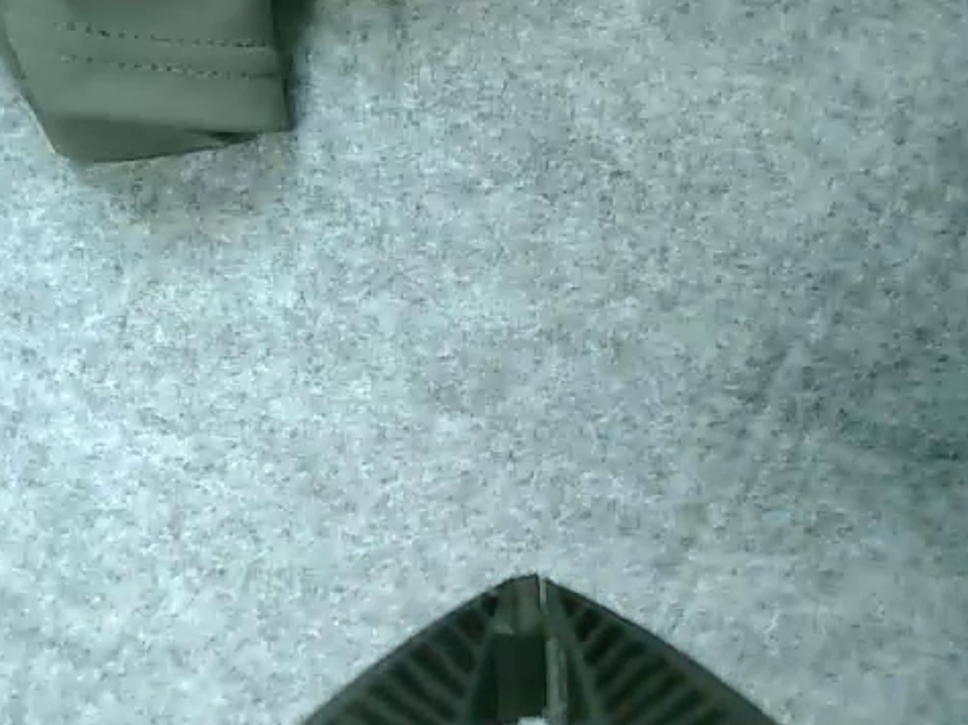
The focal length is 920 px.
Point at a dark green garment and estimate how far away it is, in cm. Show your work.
Position in the image: (141, 51)
Edges: (1, 60), (282, 60)
Size in the image = 282 - 1 = 281 px
Actual size ≈ 5.6 cm
Depth = focal length * actual size / size in the image = 920 * 5.6 / 281 = 18.3 cm
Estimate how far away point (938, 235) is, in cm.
20.1
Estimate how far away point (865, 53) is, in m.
0.198
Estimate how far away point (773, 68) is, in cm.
20.0
